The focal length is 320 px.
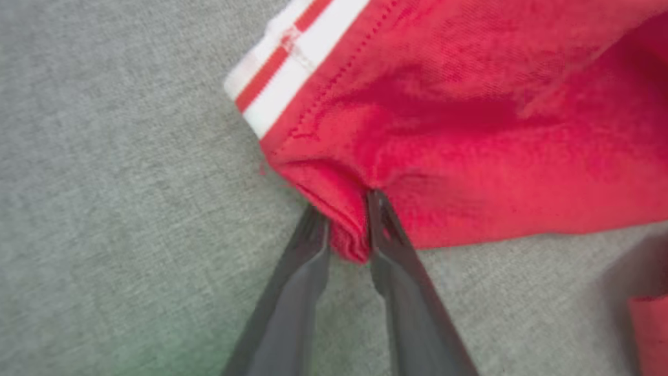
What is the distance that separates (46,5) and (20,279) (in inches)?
2.81

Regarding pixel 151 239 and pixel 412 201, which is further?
pixel 412 201

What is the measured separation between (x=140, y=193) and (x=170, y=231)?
12 millimetres

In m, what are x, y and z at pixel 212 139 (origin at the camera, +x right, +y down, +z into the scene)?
(-0.032, -0.013, 0.082)

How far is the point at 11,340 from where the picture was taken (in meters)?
0.067

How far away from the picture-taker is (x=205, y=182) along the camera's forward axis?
3.15 inches

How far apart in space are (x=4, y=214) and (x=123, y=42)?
51 mm

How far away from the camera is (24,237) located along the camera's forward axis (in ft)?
0.232

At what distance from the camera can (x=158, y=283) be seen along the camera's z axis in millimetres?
74

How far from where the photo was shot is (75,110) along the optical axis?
7.7cm

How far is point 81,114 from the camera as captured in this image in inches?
3.04

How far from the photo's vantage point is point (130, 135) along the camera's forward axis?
7.9 cm

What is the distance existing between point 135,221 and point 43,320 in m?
0.029

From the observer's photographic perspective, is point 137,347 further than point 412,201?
No

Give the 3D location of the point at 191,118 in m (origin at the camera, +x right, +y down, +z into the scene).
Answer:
(-0.037, -0.018, 0.082)

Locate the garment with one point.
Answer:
(506, 120)

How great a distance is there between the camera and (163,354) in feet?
0.238
